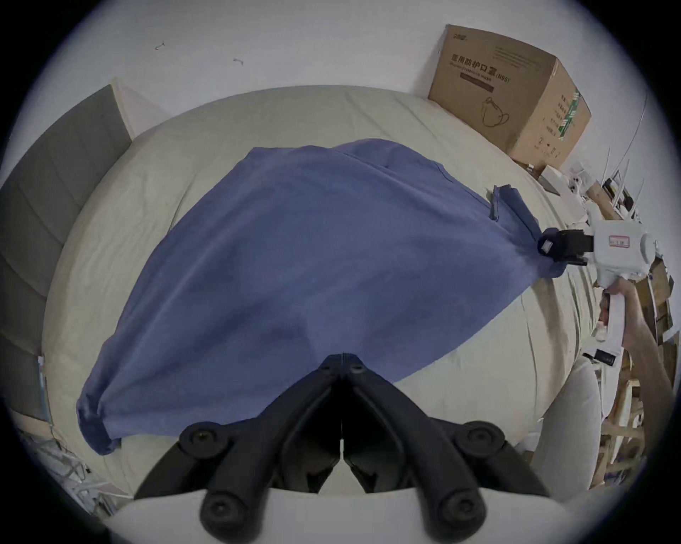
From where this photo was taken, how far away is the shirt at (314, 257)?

19.8 cm.

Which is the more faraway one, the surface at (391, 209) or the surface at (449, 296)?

The surface at (391, 209).

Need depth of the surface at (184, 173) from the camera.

26.3 cm.

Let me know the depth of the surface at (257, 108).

42.6 cm.

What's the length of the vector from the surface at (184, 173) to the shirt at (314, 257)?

31.1 cm.

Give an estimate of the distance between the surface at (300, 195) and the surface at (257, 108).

47.5 cm.

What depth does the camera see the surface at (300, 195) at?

22.9 cm.

